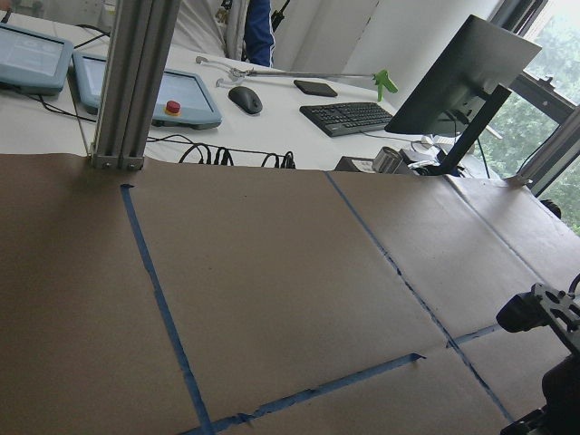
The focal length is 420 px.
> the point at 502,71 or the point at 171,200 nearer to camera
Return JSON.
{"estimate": "point at 171,200"}
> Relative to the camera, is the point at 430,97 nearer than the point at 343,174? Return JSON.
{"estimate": false}
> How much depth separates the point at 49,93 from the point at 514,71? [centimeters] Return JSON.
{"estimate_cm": 38.1}
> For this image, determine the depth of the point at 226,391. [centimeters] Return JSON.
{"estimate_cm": 42.6}
